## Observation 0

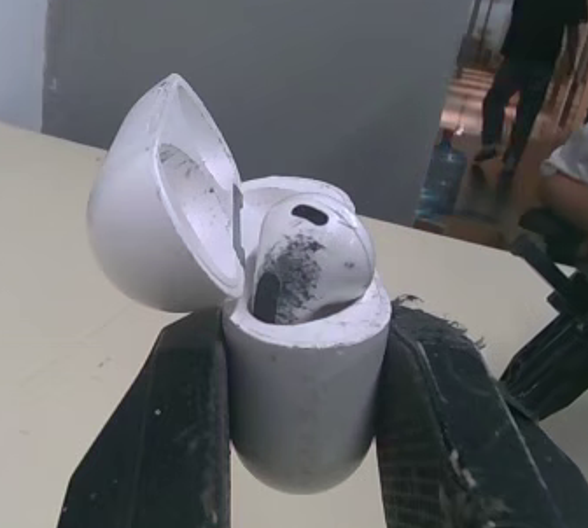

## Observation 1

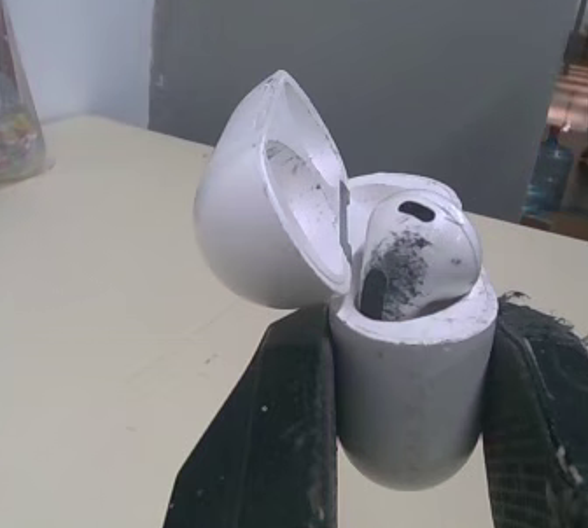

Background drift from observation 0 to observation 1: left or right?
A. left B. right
B.
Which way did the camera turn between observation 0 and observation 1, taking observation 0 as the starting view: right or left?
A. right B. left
B.
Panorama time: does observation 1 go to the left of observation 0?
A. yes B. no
A.
